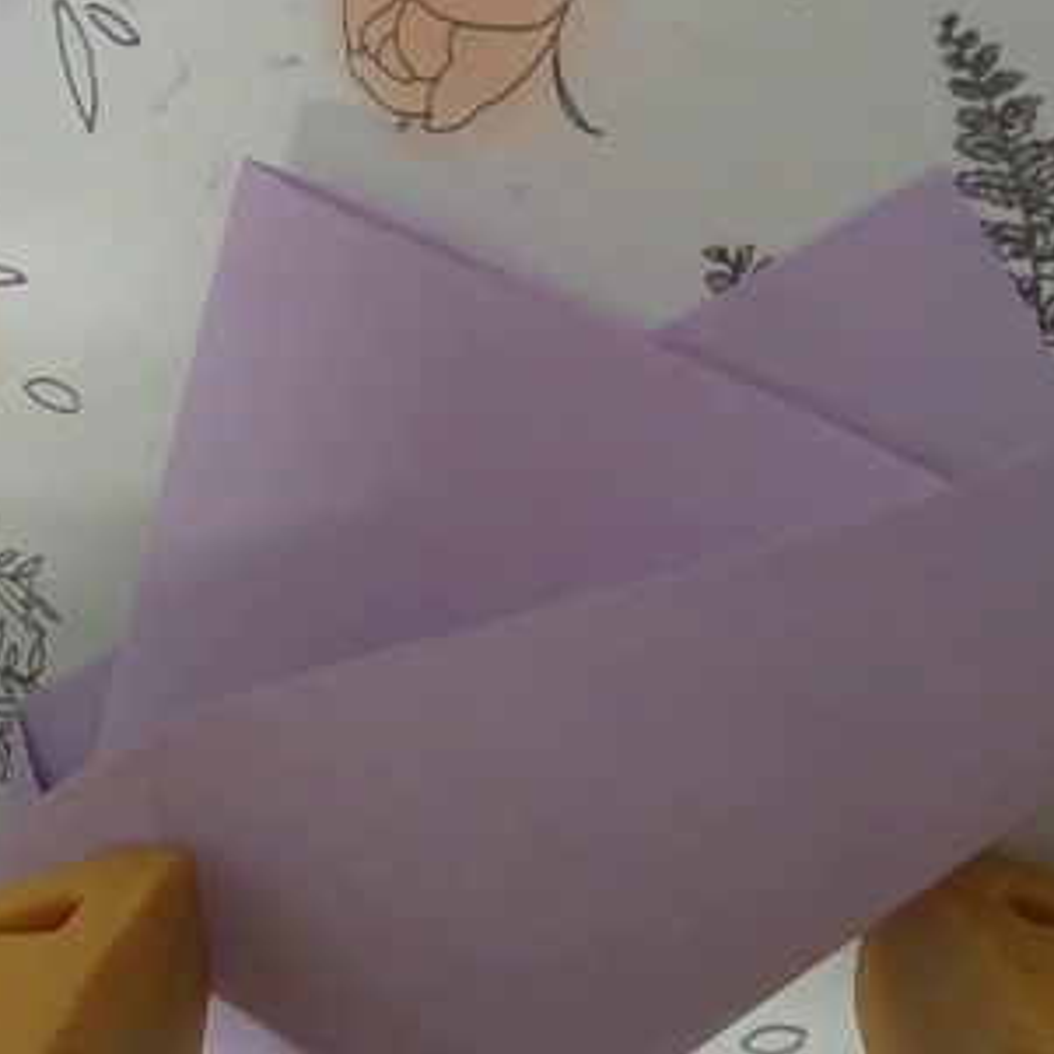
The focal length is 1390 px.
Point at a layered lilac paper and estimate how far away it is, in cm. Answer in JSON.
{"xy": [576, 667], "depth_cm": 8.4}
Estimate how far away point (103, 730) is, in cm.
11.9
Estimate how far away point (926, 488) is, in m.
0.082
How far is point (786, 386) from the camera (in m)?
0.086
